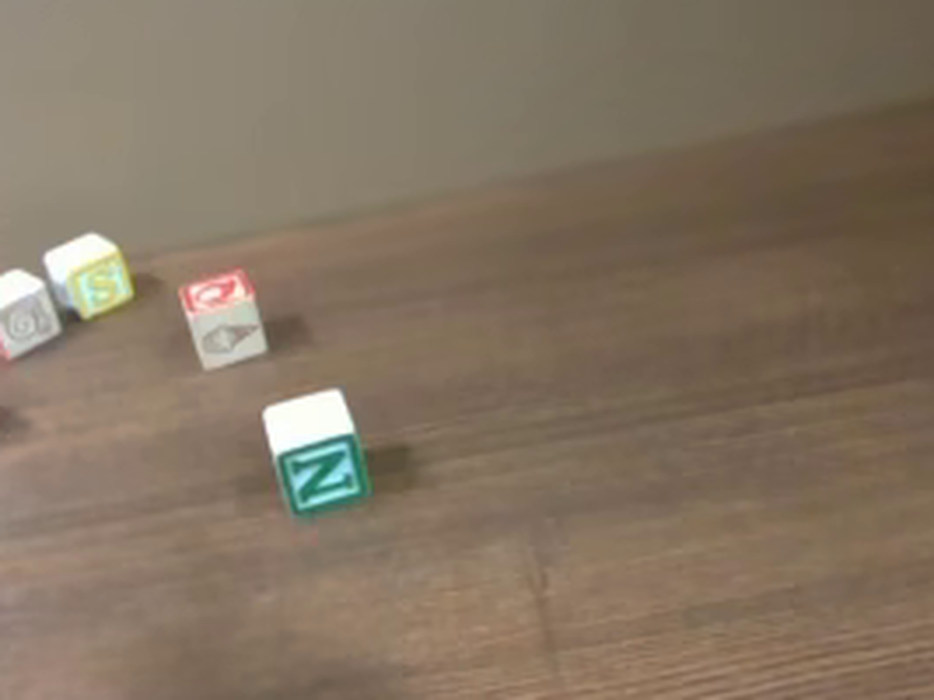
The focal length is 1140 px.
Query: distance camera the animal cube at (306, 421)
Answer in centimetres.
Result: 40.8 cm
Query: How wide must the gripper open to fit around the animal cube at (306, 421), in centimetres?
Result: 3.0 cm
